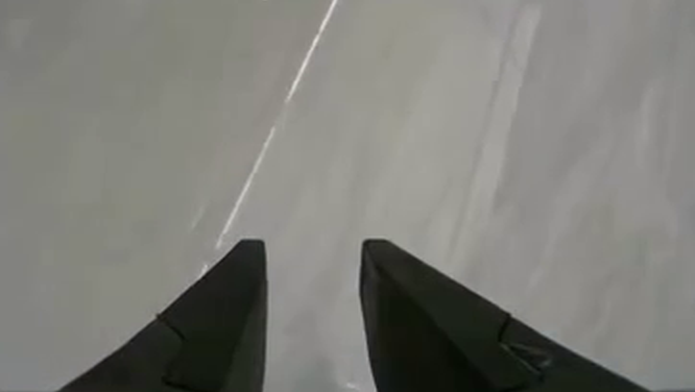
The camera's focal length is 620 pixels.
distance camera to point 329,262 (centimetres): 16.6
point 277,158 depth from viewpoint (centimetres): 17.7
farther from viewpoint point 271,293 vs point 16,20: point 16,20
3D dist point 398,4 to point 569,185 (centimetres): 7.8
